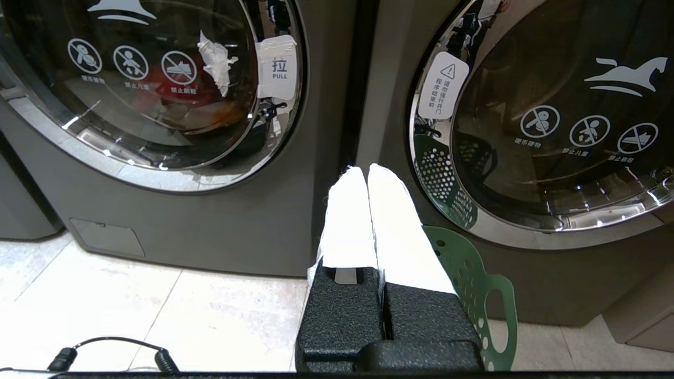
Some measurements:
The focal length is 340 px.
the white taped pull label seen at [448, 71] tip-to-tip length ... 9.3 centimetres.
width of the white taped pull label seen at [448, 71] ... 5.4 centimetres.
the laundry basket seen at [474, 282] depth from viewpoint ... 64.2 centimetres.
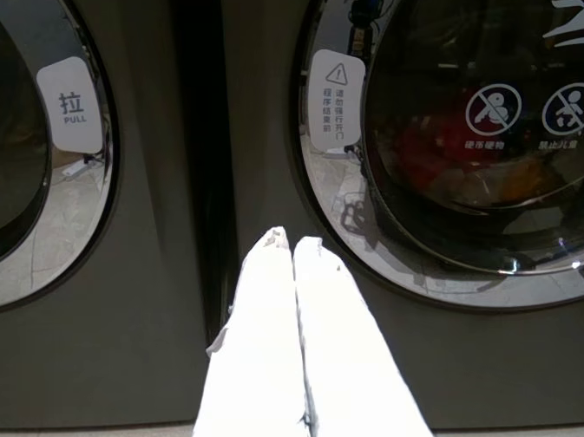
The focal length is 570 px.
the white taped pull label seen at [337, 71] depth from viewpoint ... 55.9 centimetres.
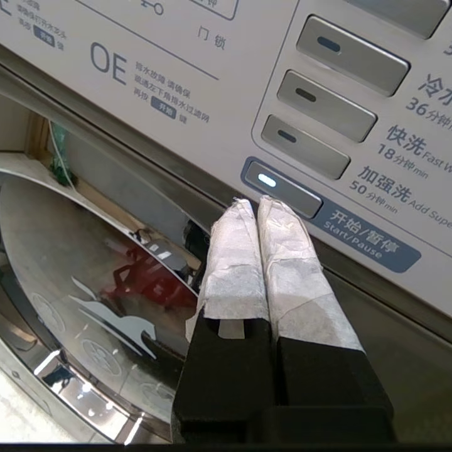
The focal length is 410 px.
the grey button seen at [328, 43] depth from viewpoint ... 10.7 centimetres.
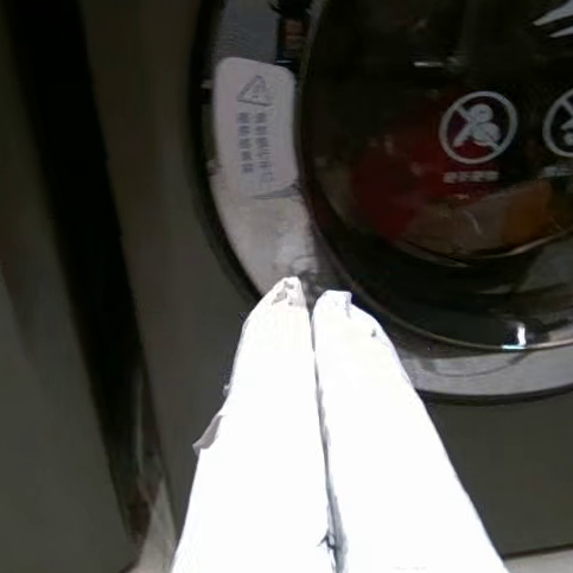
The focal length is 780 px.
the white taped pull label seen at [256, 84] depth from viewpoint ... 53.0 centimetres.
